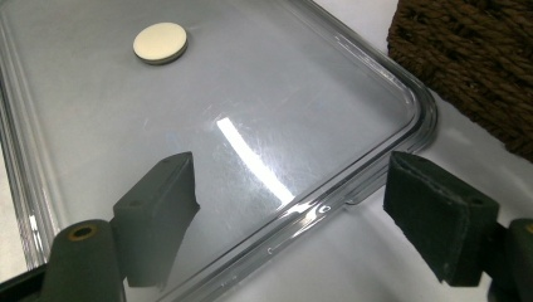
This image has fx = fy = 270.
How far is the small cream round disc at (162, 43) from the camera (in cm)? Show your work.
Physical size ≈ 3.6 cm
Opposite edges: (133, 43), (186, 43)
Size in the image = 186 - 133 = 53 px
Distance from the camera = focal length · physical size / size in the image = 270 · 3.6 / 53 = 18.3 cm
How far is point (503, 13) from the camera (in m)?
0.11
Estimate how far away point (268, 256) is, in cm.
11.3
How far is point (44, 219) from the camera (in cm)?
13.0
